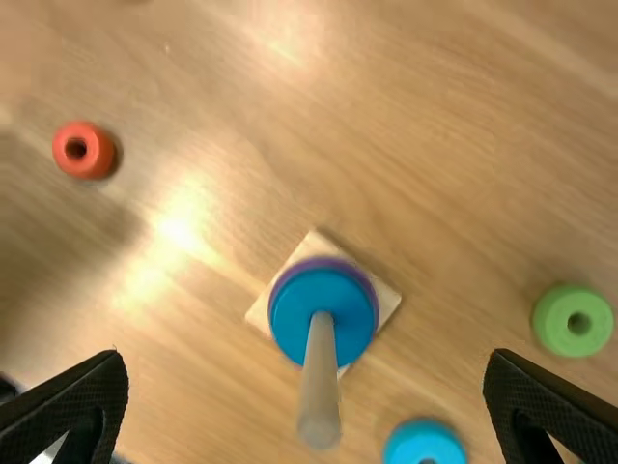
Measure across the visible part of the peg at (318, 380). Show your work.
Actual span: about 1.4 cm
Edge pixels: (301, 380), (337, 380)
Apparent span = 337 - 301 = 36 px
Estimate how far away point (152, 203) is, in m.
0.297
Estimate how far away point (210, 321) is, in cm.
29.9
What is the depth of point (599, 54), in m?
0.277
